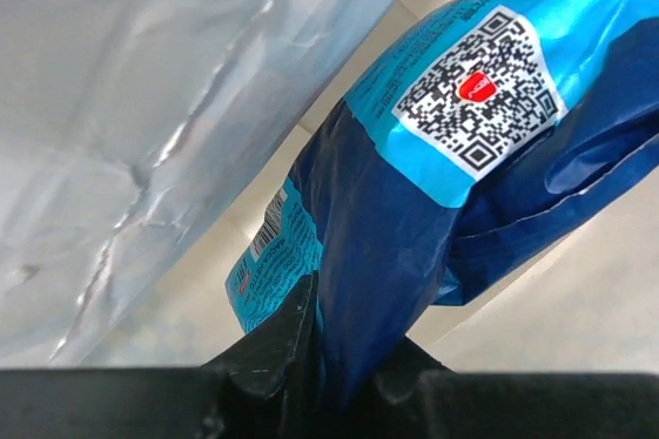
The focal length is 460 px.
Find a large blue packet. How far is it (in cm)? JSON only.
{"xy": [519, 108], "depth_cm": 8.1}
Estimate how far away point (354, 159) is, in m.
0.10
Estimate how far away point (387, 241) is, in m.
0.08
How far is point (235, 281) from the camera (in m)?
0.18
